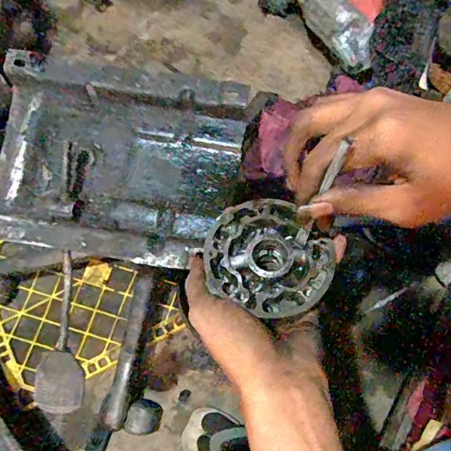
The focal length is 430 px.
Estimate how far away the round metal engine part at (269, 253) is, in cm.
32.2
